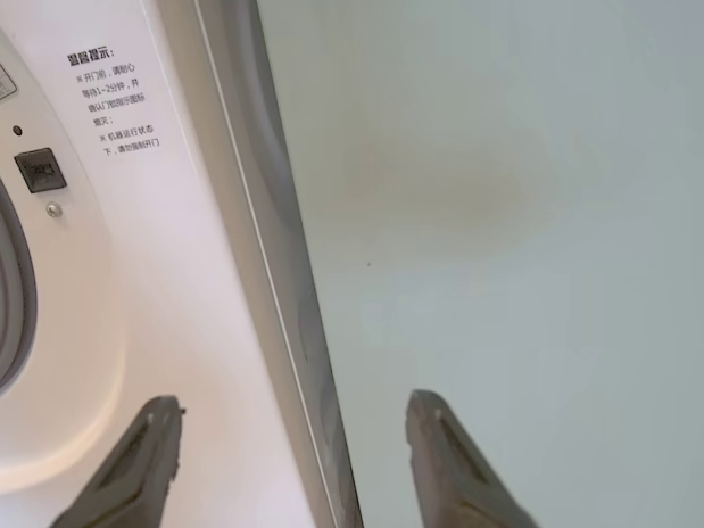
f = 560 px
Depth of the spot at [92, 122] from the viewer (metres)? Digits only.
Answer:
0.256
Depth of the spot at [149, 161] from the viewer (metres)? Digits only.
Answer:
0.266
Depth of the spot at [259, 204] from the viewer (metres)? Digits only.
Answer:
0.288
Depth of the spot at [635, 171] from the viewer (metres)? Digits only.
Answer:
0.274
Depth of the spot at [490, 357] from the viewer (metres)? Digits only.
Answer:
0.331
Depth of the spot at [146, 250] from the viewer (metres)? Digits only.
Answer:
0.292
